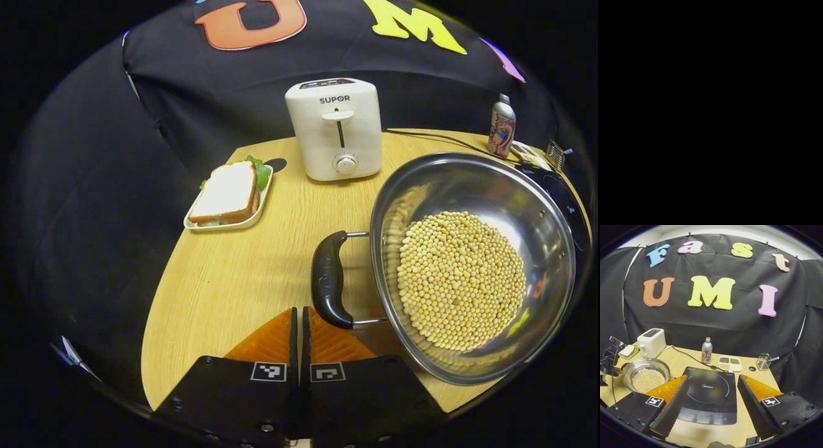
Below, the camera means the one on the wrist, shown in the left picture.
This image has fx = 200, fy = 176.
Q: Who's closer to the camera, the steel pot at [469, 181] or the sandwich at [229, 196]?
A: the steel pot
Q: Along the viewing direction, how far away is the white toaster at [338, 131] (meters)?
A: around 0.210 meters
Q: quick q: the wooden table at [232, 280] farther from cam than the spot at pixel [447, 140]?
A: no
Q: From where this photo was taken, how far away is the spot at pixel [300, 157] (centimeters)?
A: around 36.2 centimeters
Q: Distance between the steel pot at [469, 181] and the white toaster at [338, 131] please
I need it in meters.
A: around 0.170 meters
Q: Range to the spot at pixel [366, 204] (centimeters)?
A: around 24.5 centimeters
